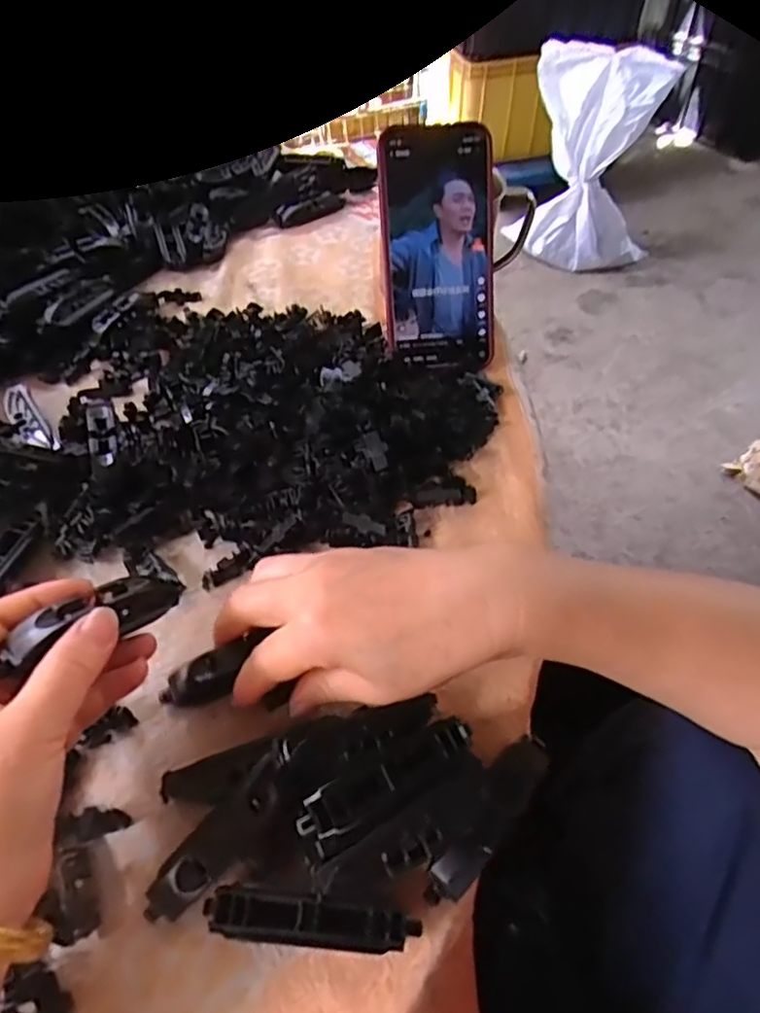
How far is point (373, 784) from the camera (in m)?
0.26
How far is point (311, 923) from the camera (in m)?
0.24
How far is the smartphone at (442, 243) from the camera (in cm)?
43.0
